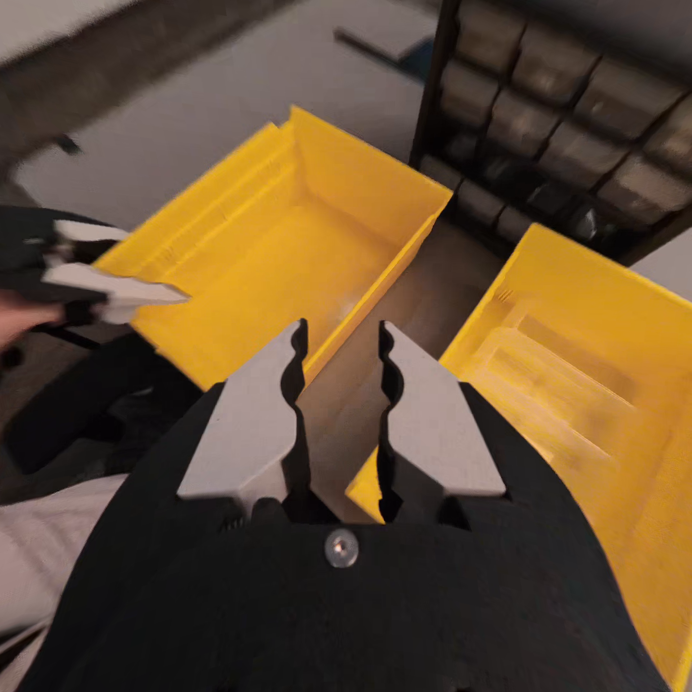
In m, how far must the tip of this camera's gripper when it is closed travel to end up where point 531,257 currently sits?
0.246

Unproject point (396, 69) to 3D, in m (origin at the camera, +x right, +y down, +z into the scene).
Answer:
(0.090, -0.487, 0.511)

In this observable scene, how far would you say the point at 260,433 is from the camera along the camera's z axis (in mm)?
76

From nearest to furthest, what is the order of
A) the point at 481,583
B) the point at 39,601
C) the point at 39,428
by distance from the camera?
the point at 481,583
the point at 39,601
the point at 39,428

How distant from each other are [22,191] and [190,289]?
181.2 centimetres

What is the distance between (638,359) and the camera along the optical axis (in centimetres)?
30.4

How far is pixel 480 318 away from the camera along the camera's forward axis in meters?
0.348

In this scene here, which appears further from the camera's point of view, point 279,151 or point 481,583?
point 279,151

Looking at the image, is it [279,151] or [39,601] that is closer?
[39,601]

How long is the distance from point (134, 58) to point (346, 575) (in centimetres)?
272.3

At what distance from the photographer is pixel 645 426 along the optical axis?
0.285m

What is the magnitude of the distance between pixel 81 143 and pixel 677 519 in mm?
832

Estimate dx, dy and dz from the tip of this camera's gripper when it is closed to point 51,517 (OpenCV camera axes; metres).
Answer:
(-0.278, 0.176, 0.122)

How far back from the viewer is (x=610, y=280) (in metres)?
0.264

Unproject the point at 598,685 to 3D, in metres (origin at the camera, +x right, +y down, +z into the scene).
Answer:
(0.032, 0.043, 0.037)

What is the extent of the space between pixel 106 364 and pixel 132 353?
0.040 m

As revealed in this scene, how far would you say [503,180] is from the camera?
1.056 feet

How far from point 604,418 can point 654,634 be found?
0.183 meters

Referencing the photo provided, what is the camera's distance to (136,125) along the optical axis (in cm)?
47.0

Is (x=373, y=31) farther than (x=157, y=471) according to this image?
Yes

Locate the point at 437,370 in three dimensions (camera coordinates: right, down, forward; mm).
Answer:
(31, 8, 99)

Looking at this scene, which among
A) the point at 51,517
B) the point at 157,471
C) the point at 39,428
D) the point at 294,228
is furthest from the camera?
the point at 39,428

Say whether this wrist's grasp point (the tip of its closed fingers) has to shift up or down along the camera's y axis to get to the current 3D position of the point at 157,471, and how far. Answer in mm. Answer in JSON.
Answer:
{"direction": "down", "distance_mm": 42}

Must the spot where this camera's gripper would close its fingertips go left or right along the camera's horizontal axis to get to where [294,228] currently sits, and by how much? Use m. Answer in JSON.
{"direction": "left", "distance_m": 0.068}

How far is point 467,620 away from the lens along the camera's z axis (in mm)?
42

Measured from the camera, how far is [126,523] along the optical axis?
57 mm

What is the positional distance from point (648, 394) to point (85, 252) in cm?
58.3
